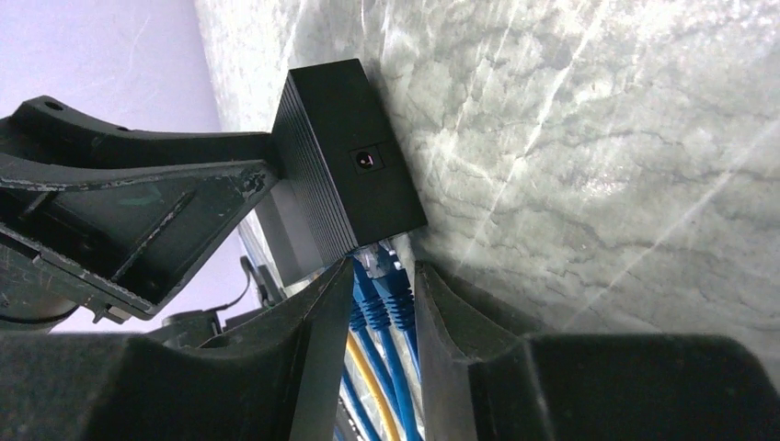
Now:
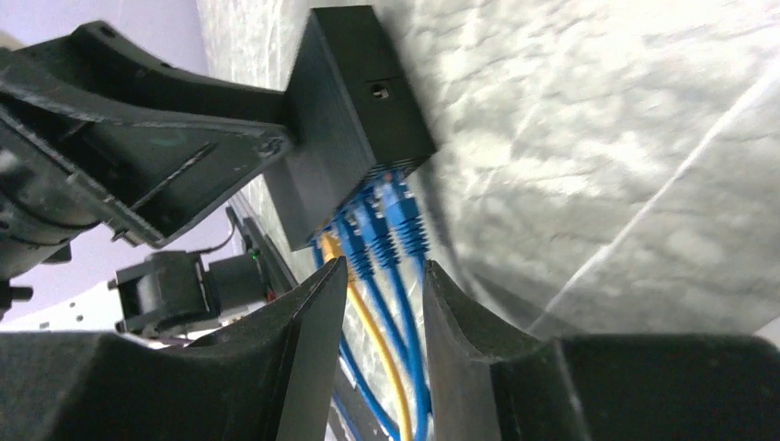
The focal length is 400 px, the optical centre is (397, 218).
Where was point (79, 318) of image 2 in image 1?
hidden
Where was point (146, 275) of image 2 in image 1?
[168, 339]
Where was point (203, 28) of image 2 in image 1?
[212, 76]
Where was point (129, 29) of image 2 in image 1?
[139, 82]
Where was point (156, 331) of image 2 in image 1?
hidden
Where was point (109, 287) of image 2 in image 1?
hidden
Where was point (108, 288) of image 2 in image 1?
hidden
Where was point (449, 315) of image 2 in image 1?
on the gripper
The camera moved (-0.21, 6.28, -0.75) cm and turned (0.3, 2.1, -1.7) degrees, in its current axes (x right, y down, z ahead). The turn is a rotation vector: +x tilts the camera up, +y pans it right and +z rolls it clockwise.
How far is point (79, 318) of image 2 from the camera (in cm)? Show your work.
Match in image 1: hidden, so can't triangulate
Depth by eye ≈ 38.3 cm
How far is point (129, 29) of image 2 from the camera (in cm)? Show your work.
Match in image 1: (139, 82)
Lens distortion: small
With the camera's turn undone = (139, 82) rotated by (-0.3, -2.1, 1.7) degrees = (122, 73)
Parallax in y = 73 - 29 = 44 px
Pixels from centre = 73 - 218 = -145 px
Depth = (focal length · move down - pixels from centre · move ahead) / parallax = (400 · 6.28 - (-145) · (-0.75)) / 44 = (2512 - 108.75) / 44 = 2403.25 / 44 = 54.6 cm
